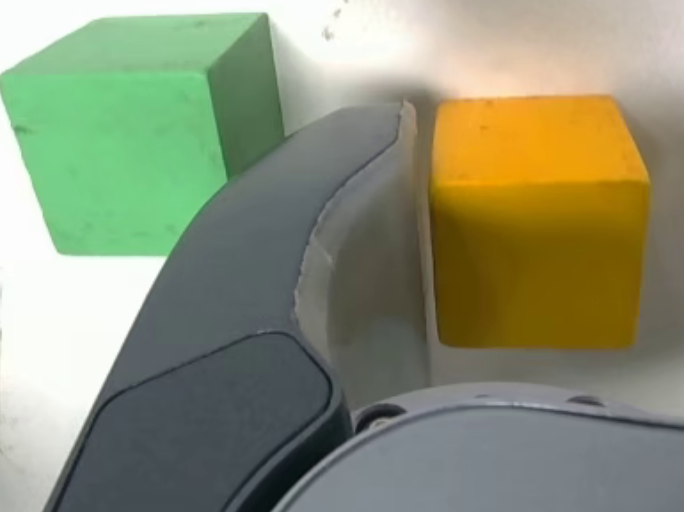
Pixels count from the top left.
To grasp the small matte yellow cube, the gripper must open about four centimetres.
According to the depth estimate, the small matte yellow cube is twelve centimetres from the camera.
